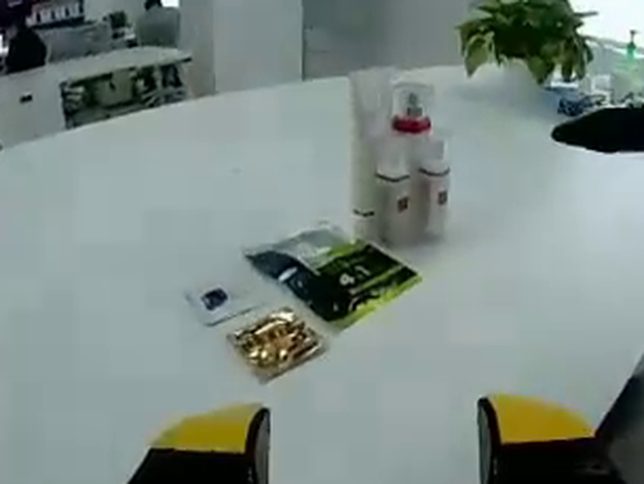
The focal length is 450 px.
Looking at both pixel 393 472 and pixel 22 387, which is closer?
pixel 393 472

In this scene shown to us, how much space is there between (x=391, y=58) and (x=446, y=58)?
48.3 centimetres

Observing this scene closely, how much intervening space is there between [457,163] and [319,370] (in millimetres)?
479

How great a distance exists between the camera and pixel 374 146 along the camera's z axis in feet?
1.442

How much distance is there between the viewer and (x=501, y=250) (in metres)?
0.467

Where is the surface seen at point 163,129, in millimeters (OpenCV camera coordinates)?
(-348, -235, 907)

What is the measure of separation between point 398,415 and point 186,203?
1.359 feet

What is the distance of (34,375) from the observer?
31.1 centimetres

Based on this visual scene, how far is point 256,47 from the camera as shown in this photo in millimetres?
2767

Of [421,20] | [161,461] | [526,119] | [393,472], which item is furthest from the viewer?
[421,20]

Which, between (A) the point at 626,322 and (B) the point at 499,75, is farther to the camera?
(B) the point at 499,75

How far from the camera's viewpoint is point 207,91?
9.234ft

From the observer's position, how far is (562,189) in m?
0.601

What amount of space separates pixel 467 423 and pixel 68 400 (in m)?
0.297

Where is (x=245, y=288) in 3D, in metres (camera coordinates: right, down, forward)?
(-0.073, 0.045, 0.425)

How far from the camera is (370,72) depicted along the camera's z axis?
1.371ft

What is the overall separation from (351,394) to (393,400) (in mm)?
31

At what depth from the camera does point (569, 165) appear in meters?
0.684

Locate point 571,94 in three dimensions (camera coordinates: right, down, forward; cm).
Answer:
(67.3, -39.5, 102.9)

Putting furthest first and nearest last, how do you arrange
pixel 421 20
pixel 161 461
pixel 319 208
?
pixel 421 20 → pixel 319 208 → pixel 161 461

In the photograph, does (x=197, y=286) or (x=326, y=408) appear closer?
(x=326, y=408)

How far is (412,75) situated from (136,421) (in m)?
1.425

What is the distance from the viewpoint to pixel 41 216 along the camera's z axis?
0.565 metres
